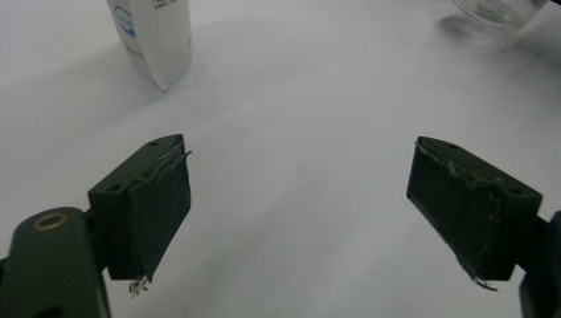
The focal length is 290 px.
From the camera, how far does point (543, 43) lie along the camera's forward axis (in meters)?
0.33

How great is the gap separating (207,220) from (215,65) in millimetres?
130

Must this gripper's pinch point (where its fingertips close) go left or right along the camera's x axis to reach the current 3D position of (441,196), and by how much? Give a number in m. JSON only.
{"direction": "right", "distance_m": 0.039}

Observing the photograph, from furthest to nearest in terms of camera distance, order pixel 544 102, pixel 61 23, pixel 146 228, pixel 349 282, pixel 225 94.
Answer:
pixel 544 102, pixel 61 23, pixel 225 94, pixel 349 282, pixel 146 228

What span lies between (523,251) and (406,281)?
0.296ft

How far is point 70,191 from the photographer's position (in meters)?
0.15

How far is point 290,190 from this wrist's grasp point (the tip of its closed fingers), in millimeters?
63

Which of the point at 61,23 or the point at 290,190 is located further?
the point at 61,23

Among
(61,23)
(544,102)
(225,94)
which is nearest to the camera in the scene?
(225,94)

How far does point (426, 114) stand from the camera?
229mm

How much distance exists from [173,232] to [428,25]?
0.34 meters

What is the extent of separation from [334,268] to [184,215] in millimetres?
88

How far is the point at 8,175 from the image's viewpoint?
0.502 ft

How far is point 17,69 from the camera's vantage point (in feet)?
0.64

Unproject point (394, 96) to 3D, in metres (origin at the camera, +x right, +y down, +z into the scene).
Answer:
(0.094, -0.052, 0.236)

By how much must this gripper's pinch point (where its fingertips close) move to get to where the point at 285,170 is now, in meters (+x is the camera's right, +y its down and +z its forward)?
(-0.007, 0.005, 0.068)

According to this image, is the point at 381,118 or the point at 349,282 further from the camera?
the point at 381,118

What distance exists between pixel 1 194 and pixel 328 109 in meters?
0.20

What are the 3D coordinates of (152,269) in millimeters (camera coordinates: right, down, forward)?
(-35, 30, 78)

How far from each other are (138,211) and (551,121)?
1.063ft

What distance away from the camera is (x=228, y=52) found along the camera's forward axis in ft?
0.79

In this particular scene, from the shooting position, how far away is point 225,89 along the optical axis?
0.21 m

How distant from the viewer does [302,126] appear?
0.665 ft

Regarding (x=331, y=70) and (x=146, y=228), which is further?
(x=331, y=70)

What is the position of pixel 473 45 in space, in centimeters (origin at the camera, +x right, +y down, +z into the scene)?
(20.4, -12.0, 30.1)

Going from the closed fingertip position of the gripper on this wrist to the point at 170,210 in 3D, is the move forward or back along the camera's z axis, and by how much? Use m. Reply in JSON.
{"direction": "back", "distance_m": 0.024}

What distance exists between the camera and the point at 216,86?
0.700ft
